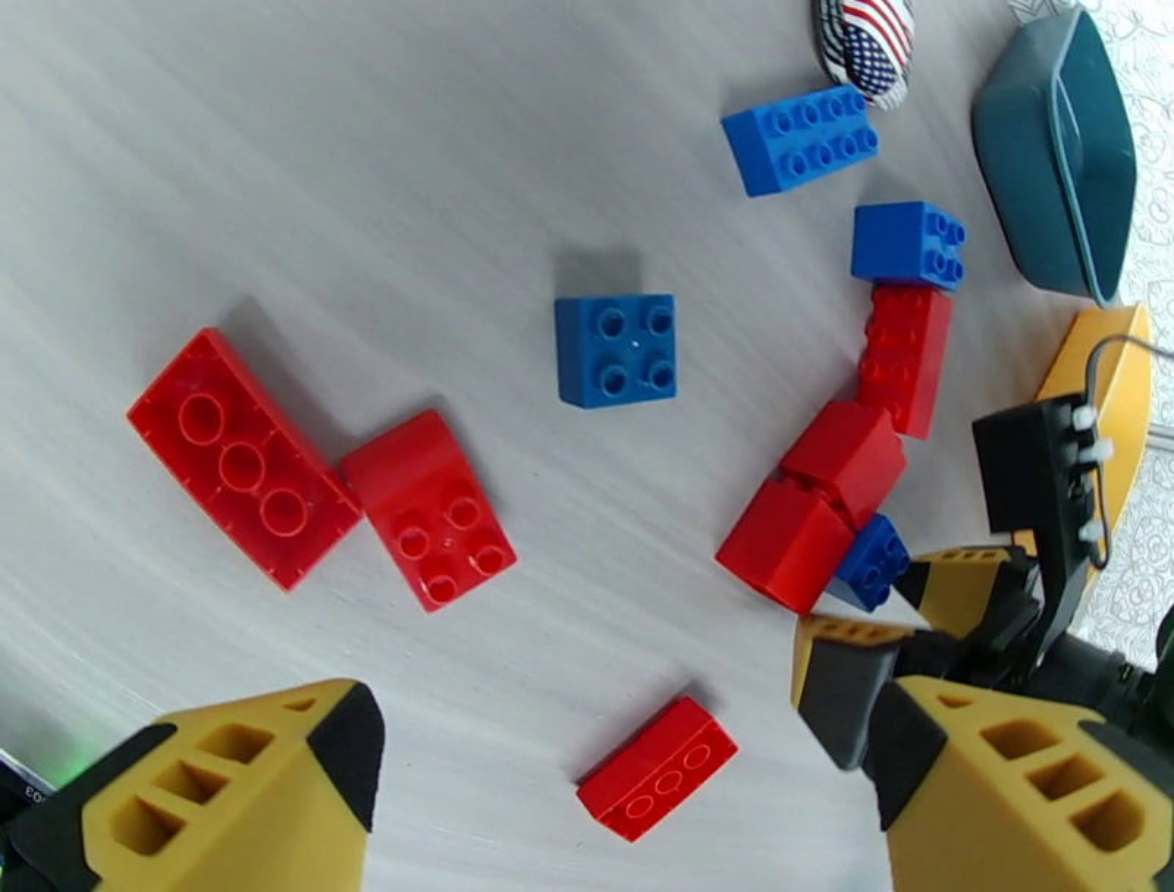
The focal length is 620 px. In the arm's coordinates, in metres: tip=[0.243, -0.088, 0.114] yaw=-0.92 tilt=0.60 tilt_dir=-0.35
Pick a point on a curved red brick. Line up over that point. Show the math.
Curved red brick: pixel (429, 505)
Spot straight below the gripper: (451, 568)
Gap right in the image ~ -0.004 m
Gap up in the image ~ 0.018 m
Image right, in the arm's axes = (cos(yaw), sin(yaw)) = (cos(-0.92), sin(-0.92)) = (0.606, -0.796)
Image up, in the arm's axes = (-sin(yaw), cos(yaw)) = (0.796, 0.606)
Move = gap right * image right + gap up * image up = -0.004 * (0.606, -0.796) + 0.018 * (0.796, 0.606) = (0.012, 0.014) m
Target = tip + move = (0.243, -0.088) + (0.012, 0.014) = (0.255, -0.074) m
Length of the move = sqrt(0.012**2 + 0.014**2) = 0.018 m
Lined up already (within 0.02 m)? 0.018 < 0.02, so yes
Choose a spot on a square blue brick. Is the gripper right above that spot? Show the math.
Square blue brick: pixel (617, 349)
Spot straight below the gripper: (451, 568)
Gap right in the image ~ 0.052 m
Gap up in the image ~ 0.058 m
Image right, in the arm's axes = (cos(yaw), sin(yaw)) = (cos(-0.92), sin(-0.92)) = (0.606, -0.796)
Image up, in the arm's axes = (-sin(yaw), cos(yaw)) = (0.796, 0.606)
Move = gap right * image right + gap up * image up = 0.052 * (0.606, -0.796) + 0.058 * (0.796, 0.606) = (0.078, -0.006) m
Target = tip + move = (0.243, -0.088) + (0.078, -0.006) = (0.321, -0.094) m
Length of the move = sqrt(0.078**2 + (-0.006)**2) = 0.078 m
Lined up (within 0.02 m)? 0.078 >= 0.02, so no
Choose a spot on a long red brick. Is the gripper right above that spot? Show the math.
Long red brick: pixel (241, 455)
Spot straight below the gripper: (451, 568)
Gap right in the image ~ -0.055 m
Gap up in the image ~ 0.035 m
Image right, in the arm's axes = (cos(yaw), sin(yaw)) = (cos(-0.92), sin(-0.92)) = (0.606, -0.796)
Image up, in the arm's axes = (-sin(yaw), cos(yaw)) = (0.796, 0.606)
Move = gap right * image right + gap up * image up = -0.055 * (0.606, -0.796) + 0.035 * (0.796, 0.606) = (-0.005, 0.065) m
Target = tip + move = (0.243, -0.088) + (-0.005, 0.065) = (0.238, -0.023) m
Length of the move = sqrt((-0.005)**2 + 0.065**2) = 0.065 m
Lined up (within 0.02 m)? 0.065 >= 0.02, so no
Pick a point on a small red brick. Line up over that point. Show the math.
Small red brick: pixel (658, 765)
Spot straight below the gripper: (451, 568)
Gap right in the image ~ 0.073 m
Gap up in the image ~ -0.099 m
Image right, in the arm's axes = (cos(yaw), sin(yaw)) = (cos(-0.92), sin(-0.92)) = (0.606, -0.796)
Image up, in the arm's axes = (-sin(yaw), cos(yaw)) = (0.796, 0.606)
Move = gap right * image right + gap up * image up = 0.073 * (0.606, -0.796) + (-0.099) * (0.796, 0.606) = (-0.035, -0.118) m
Target = tip + move = (0.243, -0.088) + (-0.035, -0.118) = (0.208, -0.206) m
Length of the move = sqrt((-0.035)**2 + (-0.118)**2) = 0.123 m
Lined up already (within 0.02 m)? 0.123 >= 0.02, so no
